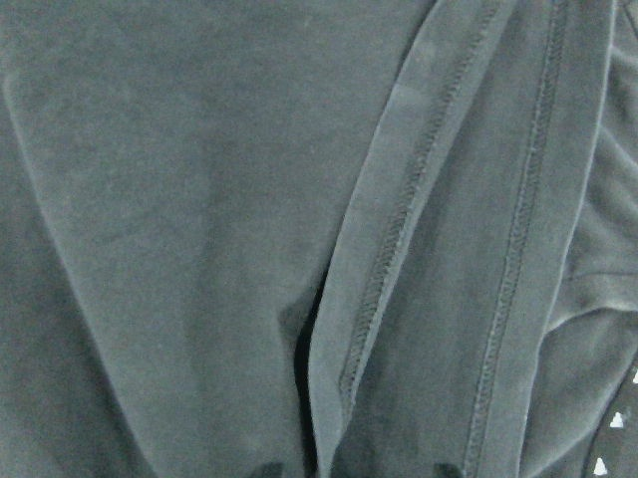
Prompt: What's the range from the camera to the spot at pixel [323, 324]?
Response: 0.173 metres

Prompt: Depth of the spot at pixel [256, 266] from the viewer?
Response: 0.172 metres

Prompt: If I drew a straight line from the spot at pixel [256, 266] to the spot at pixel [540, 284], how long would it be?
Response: 0.112 metres

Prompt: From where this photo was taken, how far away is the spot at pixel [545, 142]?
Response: 0.179 metres

